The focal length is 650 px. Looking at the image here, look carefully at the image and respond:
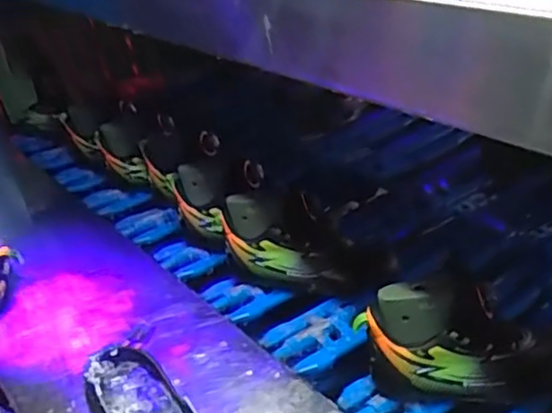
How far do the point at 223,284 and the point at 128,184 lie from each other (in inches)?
16.11

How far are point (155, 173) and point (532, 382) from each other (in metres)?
0.681

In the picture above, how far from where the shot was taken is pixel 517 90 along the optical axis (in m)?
0.381

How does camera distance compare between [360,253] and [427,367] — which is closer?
[427,367]

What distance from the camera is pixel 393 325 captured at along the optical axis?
630mm

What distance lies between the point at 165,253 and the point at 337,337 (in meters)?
0.336

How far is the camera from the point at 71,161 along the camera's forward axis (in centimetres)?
138.0

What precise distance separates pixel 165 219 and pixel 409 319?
566mm

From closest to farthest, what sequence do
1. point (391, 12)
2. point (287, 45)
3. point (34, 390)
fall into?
point (391, 12) < point (287, 45) < point (34, 390)

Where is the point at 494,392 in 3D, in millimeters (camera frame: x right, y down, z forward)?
(222, 190, 637)

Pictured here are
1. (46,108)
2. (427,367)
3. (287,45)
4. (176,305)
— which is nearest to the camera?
(287,45)

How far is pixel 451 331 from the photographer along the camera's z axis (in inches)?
24.70

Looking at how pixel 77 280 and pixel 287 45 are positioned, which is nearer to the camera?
pixel 287 45

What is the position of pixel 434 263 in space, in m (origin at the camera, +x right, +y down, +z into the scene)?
(0.215, 0.078, 0.867)

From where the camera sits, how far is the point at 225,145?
1.085 meters

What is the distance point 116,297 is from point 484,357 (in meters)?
0.465

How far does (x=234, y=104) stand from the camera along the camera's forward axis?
1485mm

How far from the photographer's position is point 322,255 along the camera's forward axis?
85.6 cm

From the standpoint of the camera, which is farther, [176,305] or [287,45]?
[176,305]

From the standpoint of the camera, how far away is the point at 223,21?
23.80 inches

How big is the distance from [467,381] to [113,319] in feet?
1.404

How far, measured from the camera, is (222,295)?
890 millimetres

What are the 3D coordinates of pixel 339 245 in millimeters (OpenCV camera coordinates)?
(85, 52, 863)
